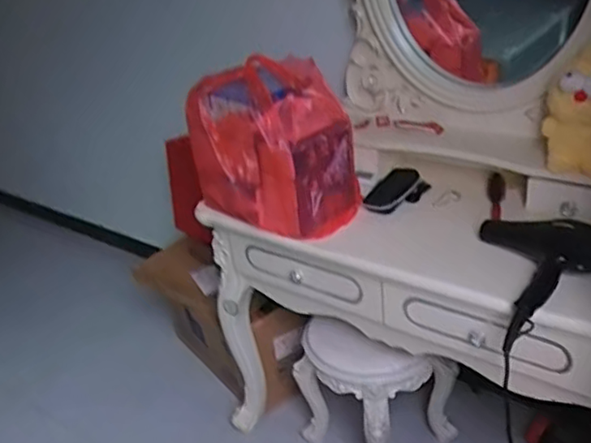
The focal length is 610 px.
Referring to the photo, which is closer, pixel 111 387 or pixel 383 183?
pixel 383 183

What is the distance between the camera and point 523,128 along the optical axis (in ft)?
4.204

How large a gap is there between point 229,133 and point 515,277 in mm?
593

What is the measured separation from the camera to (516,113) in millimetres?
1292

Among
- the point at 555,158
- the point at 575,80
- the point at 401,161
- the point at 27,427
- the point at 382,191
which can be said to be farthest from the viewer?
the point at 27,427

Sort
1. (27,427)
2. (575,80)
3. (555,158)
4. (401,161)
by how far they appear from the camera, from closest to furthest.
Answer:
(575,80) → (555,158) → (401,161) → (27,427)

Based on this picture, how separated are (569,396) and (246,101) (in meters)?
0.799

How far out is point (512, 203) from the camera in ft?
4.051

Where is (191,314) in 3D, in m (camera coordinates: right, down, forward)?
(-0.315, 0.281, 1.860)

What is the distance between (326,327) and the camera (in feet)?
4.748

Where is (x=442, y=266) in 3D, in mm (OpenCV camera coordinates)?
(268, 82, 1112)

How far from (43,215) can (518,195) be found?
75.10 inches

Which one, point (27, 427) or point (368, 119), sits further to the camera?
point (27, 427)

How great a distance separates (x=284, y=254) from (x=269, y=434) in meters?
0.661

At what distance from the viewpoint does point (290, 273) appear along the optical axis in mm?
1325

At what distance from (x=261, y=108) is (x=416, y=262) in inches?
16.17

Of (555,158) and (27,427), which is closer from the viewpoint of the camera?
(555,158)

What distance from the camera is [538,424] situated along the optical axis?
154.7 cm

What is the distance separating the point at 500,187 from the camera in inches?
50.27

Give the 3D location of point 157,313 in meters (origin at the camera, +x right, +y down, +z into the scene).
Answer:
(-0.474, 0.318, 2.126)

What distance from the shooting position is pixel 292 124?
3.857 ft

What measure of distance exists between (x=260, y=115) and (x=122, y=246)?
1.467 meters

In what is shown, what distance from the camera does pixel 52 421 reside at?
232.6cm
